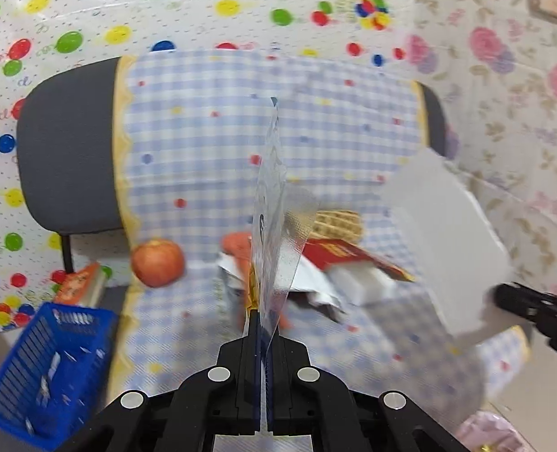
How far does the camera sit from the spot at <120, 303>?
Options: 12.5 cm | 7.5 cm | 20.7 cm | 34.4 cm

34.4 cm

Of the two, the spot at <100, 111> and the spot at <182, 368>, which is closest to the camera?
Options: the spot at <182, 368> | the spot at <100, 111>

the spot at <182, 368>

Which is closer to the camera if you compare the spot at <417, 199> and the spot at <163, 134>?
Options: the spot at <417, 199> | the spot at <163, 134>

the spot at <417, 199>

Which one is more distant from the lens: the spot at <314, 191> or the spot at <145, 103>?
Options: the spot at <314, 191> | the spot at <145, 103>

the spot at <314, 191>

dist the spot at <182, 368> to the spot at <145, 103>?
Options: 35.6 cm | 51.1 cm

35.6 cm

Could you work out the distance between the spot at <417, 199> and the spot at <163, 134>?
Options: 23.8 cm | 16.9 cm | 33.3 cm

33.3 cm

